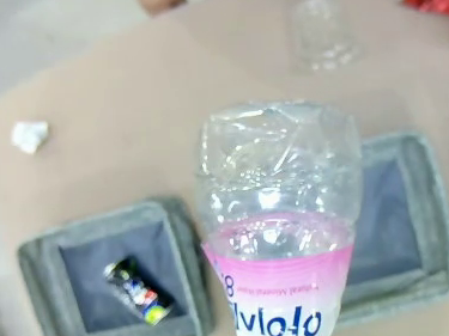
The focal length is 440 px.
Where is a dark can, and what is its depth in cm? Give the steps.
Position in the image: (139, 297)
Opposite edges: (113, 263), (160, 318)
Size in pixels = sqrt((160 - 113)^2 + (318 - 263)^2) = 72 px
Physical size: about 11.0 cm
Distance = focal length * physical size / size in pixels = 440 * 11.0 / 72 = 67.2 cm
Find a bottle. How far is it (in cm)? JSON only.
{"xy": [280, 163], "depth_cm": 10.4}
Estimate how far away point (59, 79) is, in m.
0.660
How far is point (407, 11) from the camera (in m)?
0.542
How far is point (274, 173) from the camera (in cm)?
10.4
